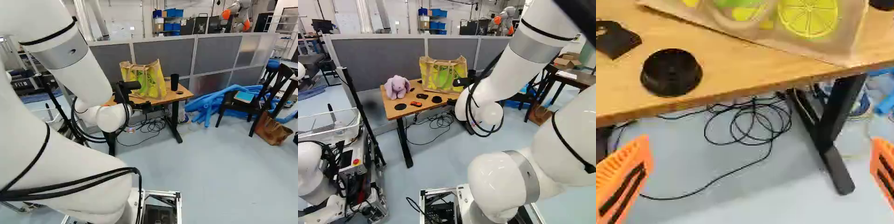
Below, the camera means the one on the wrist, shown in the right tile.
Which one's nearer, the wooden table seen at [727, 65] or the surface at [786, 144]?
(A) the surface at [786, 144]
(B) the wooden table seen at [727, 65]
(B) the wooden table seen at [727, 65]
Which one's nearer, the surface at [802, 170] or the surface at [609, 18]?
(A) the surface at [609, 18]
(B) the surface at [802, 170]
(A) the surface at [609, 18]
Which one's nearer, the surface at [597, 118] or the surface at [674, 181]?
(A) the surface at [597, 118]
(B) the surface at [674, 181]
(A) the surface at [597, 118]
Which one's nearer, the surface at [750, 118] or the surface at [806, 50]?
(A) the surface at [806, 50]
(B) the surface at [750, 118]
(A) the surface at [806, 50]
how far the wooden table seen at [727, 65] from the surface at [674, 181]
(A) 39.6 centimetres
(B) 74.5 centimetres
(B) 74.5 centimetres
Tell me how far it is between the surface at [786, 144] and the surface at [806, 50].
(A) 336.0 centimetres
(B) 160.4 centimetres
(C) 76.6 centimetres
(C) 76.6 centimetres
